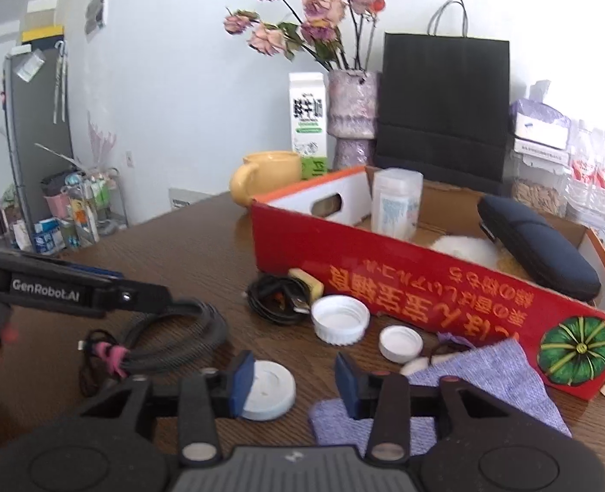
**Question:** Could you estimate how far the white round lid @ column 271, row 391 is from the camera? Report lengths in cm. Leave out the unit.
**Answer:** 17.0

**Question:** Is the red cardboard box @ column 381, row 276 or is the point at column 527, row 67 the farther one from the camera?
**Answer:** point at column 527, row 67

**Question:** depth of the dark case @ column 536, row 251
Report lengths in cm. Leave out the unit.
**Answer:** 18.5

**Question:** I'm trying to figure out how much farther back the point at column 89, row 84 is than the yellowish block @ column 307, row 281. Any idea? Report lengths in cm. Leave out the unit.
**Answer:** 131.1

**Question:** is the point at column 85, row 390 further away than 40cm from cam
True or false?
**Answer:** False

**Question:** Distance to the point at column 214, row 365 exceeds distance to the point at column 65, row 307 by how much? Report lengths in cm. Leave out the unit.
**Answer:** 8.7

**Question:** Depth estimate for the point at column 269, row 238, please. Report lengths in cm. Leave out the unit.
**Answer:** 28.8

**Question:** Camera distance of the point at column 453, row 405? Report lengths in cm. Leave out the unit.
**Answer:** 6.7

